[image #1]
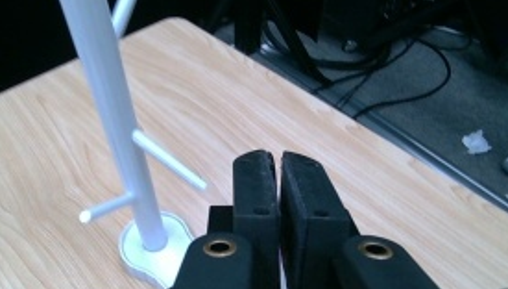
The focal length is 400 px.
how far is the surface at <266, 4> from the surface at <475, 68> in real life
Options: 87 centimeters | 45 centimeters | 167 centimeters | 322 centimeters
87 centimeters
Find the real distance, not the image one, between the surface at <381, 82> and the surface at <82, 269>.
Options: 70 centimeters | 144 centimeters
144 centimeters
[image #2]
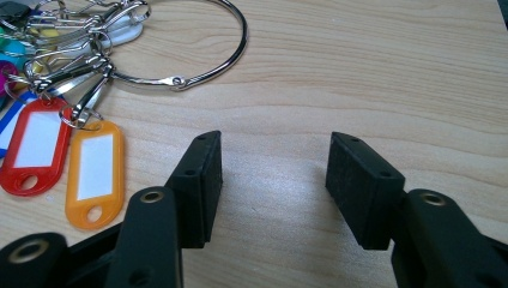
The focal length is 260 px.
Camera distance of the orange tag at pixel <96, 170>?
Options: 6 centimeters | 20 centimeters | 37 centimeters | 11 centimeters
11 centimeters
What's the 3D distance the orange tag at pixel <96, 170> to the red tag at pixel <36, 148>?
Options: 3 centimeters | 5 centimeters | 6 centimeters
3 centimeters
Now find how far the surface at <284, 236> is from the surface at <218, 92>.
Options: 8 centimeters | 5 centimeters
8 centimeters
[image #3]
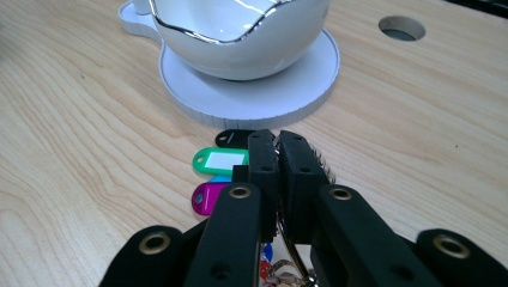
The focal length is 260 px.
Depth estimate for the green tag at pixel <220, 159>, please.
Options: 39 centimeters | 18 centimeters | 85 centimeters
18 centimeters
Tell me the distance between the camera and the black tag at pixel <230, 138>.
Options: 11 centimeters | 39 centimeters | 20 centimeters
20 centimeters
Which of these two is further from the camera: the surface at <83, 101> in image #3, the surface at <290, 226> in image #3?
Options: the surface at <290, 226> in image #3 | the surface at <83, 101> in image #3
the surface at <83, 101> in image #3
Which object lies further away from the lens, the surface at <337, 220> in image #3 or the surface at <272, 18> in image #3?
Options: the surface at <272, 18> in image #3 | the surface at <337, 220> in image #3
the surface at <272, 18> in image #3
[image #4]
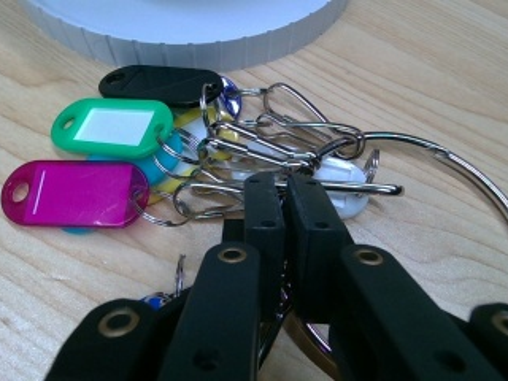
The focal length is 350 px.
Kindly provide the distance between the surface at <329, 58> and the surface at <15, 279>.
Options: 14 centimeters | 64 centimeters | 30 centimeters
14 centimeters
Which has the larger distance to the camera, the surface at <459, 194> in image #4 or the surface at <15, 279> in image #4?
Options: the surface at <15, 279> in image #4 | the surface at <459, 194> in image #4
the surface at <459, 194> in image #4
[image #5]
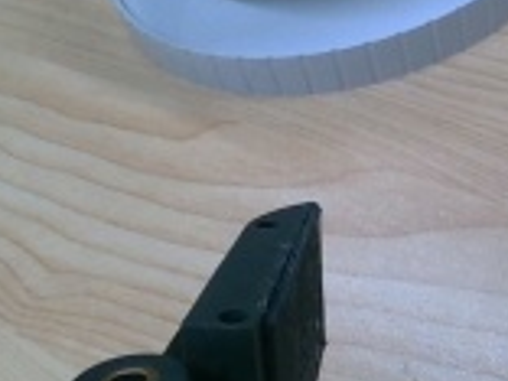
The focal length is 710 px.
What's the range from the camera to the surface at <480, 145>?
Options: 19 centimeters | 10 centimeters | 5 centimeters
19 centimeters
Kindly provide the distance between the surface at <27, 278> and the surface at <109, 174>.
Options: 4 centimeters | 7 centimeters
4 centimeters
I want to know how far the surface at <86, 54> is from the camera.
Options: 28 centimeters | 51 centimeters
28 centimeters
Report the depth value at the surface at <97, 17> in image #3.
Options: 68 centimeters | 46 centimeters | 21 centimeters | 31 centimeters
31 centimeters
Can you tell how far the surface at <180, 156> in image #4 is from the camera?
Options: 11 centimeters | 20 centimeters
11 centimeters
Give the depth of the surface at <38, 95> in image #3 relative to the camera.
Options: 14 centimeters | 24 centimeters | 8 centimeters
24 centimeters
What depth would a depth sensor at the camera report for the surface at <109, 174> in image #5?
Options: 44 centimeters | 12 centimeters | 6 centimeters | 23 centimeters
23 centimeters
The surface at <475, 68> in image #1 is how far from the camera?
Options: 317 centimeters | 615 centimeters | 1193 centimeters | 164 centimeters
164 centimeters
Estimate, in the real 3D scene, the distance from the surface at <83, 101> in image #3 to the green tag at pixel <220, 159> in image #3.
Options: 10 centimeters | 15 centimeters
15 centimeters
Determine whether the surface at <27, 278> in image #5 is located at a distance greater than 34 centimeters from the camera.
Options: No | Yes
No
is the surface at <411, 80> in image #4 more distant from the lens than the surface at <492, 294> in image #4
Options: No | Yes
Yes
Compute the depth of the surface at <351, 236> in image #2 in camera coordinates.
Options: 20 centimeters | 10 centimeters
10 centimeters
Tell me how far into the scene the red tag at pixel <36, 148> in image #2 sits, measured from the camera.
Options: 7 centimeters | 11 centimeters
11 centimeters
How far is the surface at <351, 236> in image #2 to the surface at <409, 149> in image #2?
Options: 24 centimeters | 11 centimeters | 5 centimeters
5 centimeters
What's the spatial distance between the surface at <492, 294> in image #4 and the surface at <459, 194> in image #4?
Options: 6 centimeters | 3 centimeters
3 centimeters
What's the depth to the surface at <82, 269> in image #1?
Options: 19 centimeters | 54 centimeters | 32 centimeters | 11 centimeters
32 centimeters
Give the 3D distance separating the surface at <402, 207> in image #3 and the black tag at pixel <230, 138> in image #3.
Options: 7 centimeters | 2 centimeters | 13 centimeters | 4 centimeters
13 centimeters
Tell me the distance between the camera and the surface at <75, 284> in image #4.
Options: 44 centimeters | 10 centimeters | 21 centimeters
10 centimeters
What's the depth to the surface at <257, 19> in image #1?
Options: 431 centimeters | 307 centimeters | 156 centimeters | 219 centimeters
156 centimeters
